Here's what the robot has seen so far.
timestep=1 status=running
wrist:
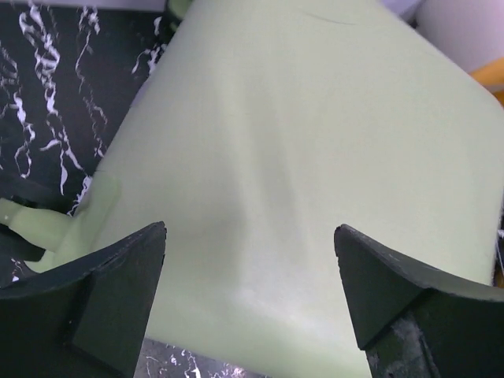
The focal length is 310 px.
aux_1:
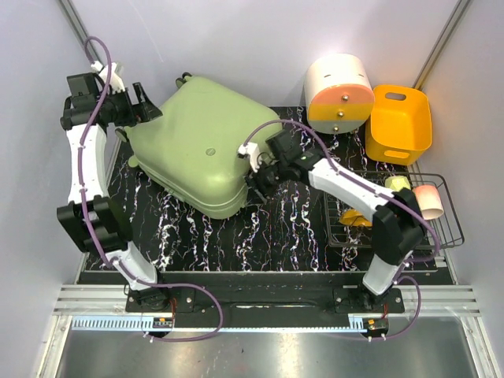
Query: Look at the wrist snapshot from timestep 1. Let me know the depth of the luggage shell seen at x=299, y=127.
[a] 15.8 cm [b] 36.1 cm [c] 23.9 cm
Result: [c]
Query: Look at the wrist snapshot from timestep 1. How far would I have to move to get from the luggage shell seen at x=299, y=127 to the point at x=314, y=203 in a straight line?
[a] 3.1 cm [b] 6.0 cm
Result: [b]
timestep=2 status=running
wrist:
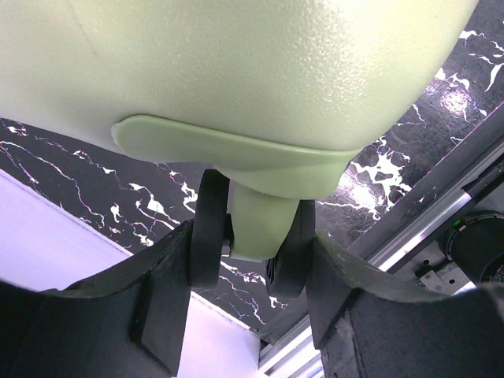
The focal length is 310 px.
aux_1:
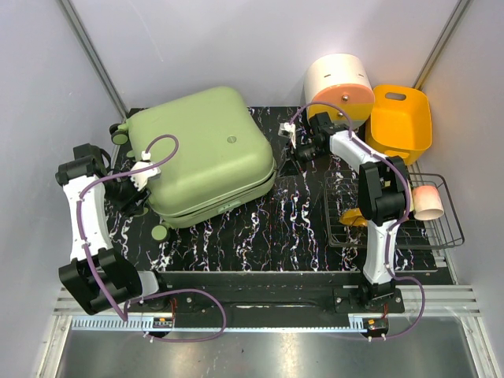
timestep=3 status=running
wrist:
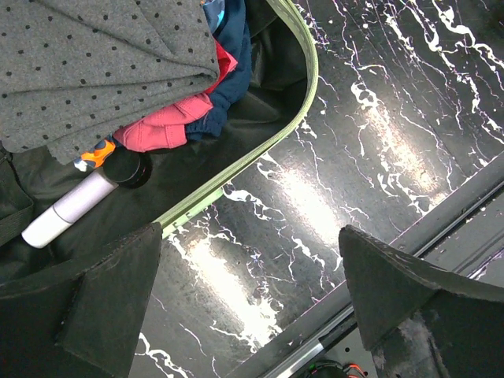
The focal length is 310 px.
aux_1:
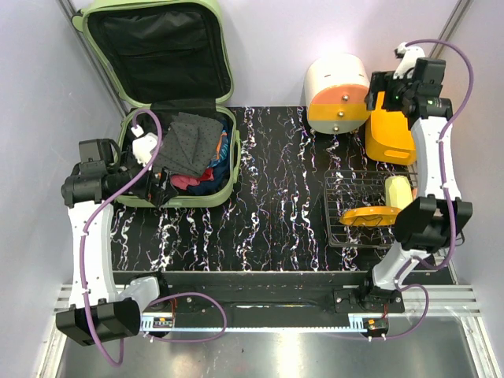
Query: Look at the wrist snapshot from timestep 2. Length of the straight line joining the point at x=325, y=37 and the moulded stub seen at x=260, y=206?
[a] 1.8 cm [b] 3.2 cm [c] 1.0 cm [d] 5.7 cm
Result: [d]
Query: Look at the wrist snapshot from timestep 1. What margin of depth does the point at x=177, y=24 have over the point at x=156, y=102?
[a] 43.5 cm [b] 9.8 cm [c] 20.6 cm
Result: [c]
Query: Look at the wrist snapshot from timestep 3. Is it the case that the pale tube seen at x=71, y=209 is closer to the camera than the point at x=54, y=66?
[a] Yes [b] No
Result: [b]
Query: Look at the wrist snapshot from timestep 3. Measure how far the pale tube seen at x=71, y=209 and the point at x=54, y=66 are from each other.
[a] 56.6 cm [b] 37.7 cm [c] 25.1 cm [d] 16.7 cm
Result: [d]
